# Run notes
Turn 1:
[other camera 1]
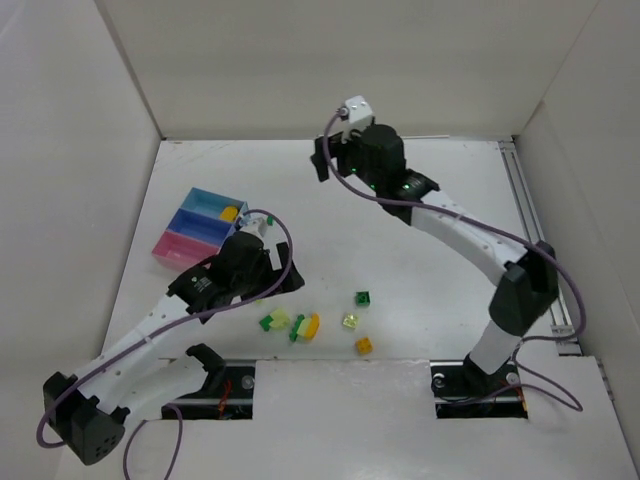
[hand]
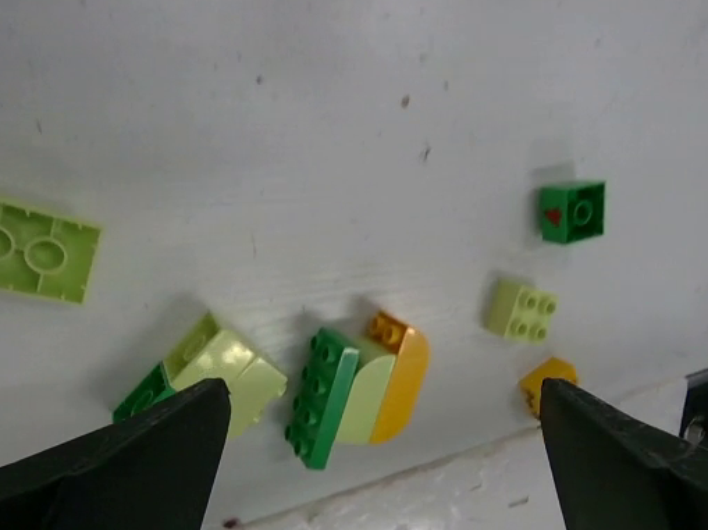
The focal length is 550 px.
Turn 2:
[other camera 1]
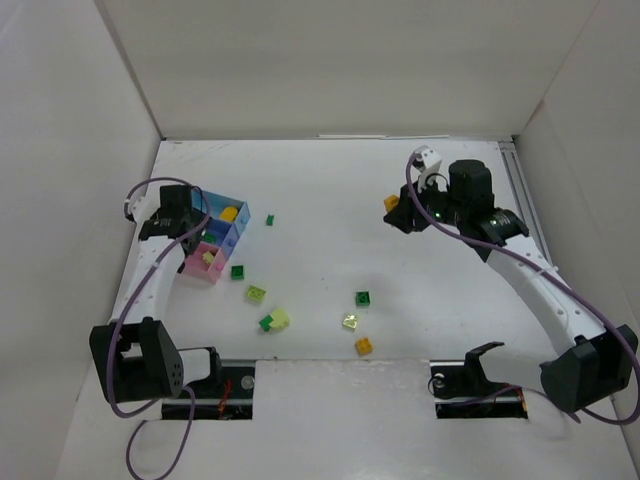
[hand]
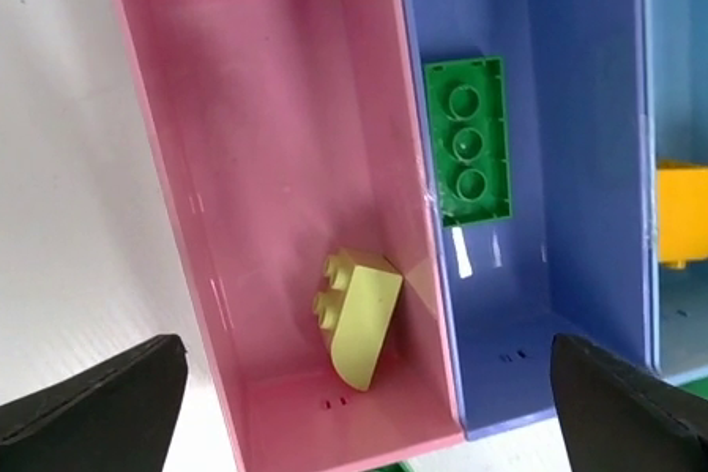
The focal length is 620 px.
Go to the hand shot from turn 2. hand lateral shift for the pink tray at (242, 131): Left: 4.8 centimeters.
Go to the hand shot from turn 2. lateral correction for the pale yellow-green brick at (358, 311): Left: 0.5 centimeters.
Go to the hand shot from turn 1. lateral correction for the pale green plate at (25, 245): Left.
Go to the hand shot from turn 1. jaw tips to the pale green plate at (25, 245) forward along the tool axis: 6.2 centimeters.
